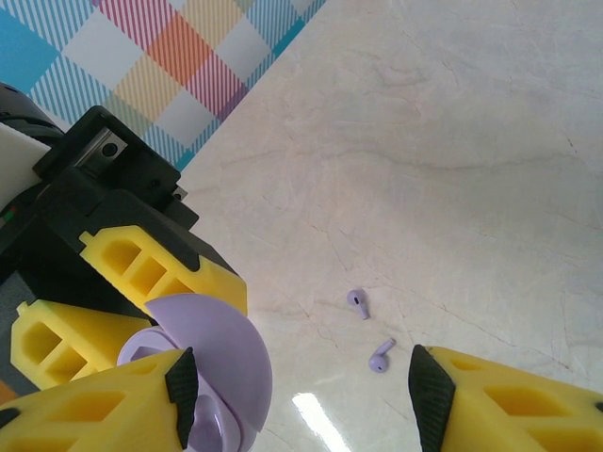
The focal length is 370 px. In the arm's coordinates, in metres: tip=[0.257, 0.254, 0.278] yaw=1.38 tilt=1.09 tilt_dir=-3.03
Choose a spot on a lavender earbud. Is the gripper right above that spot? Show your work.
Lavender earbud: pixel (378, 363)
Going straight down, the gripper lands at: (473, 423)
Gap right in the image ≈ -0.070 m
Gap up in the image ≈ 0.053 m
Image right, in the arm's axes = (cos(yaw), sin(yaw)) = (cos(1.38), sin(1.38)) = (0.190, 0.982)
Image up, in the arm's axes = (-sin(yaw), cos(yaw)) = (-0.982, 0.190)
Move = gap right * image right + gap up * image up = -0.070 * (0.190, 0.982) + 0.053 * (-0.982, 0.190) = (-0.065, -0.059) m
New position = tip + move = (0.257, 0.254) + (-0.065, -0.059) = (0.192, 0.195) m
Length of the move = sqrt((-0.065)^2 + (-0.059)^2) = 0.088 m
Lined up (within 0.02 m)? 0.088 >= 0.02, so no
